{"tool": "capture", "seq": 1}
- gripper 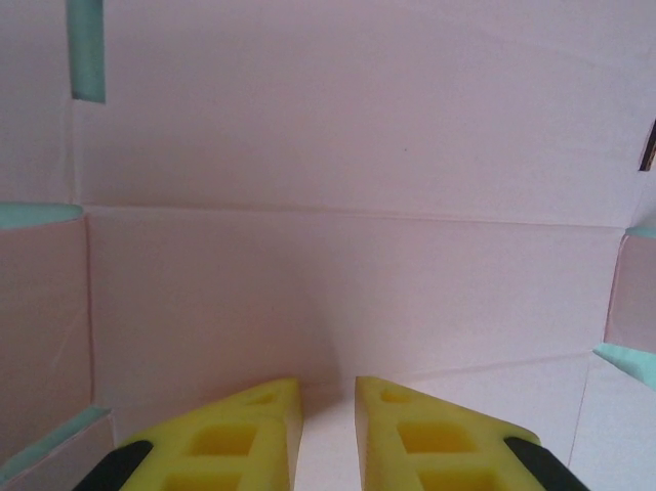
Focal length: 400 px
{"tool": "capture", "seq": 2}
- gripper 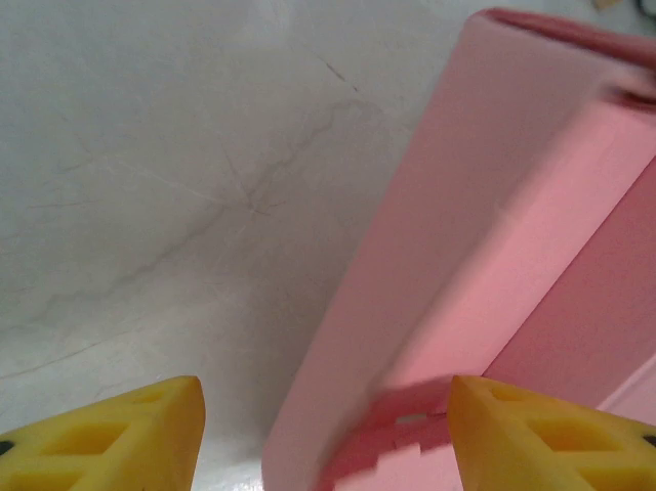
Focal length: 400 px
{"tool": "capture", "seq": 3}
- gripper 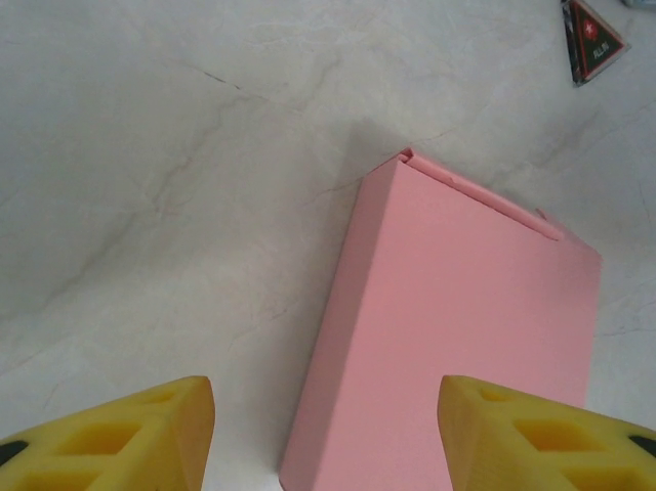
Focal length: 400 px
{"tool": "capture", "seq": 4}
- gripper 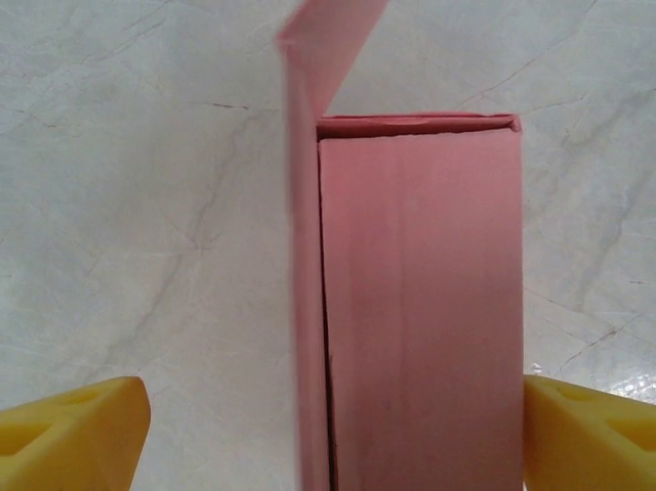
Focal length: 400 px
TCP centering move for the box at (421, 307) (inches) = right by 1; up by 1
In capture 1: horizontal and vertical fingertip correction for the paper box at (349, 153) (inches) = right by 0; up by 2
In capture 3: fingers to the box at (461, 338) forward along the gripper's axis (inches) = 3
